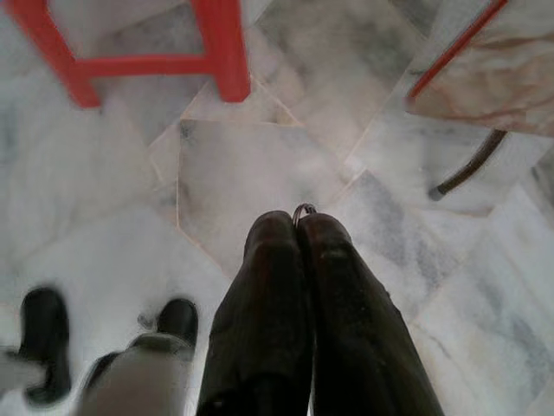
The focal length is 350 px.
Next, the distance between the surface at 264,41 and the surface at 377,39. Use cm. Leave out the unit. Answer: 24.1
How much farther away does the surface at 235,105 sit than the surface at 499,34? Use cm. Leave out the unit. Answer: 39.4
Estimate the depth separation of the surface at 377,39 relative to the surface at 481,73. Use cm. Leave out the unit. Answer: 39.2
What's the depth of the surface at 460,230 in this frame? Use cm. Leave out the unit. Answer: 69.9
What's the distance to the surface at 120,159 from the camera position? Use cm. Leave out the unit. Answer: 64.5
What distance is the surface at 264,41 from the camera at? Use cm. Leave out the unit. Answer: 70.3
